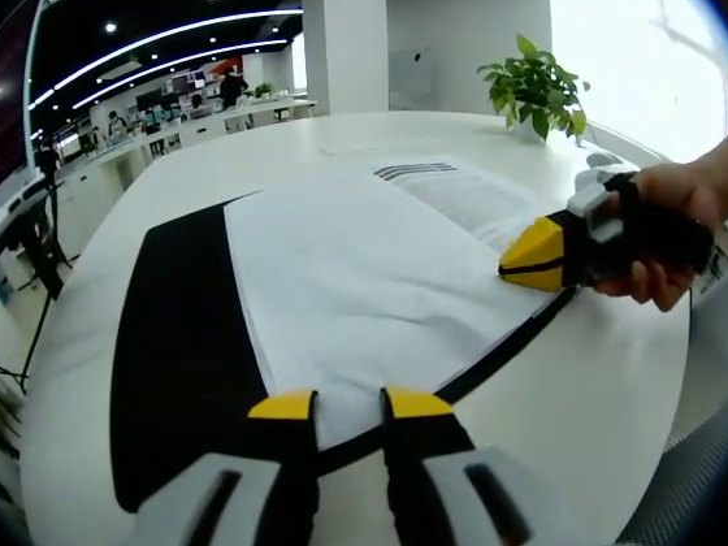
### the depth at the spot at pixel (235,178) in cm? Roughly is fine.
~38 cm

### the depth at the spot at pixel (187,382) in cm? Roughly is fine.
~12 cm

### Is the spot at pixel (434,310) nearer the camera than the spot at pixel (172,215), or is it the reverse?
the spot at pixel (434,310)

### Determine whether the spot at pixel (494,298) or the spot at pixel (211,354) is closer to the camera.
the spot at pixel (211,354)

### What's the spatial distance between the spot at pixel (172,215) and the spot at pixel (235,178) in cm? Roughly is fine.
~13 cm

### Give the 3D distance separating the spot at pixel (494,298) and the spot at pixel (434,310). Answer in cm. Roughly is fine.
~4 cm

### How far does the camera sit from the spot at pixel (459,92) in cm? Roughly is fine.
~239 cm

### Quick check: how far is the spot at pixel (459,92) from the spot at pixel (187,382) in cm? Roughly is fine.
~325 cm

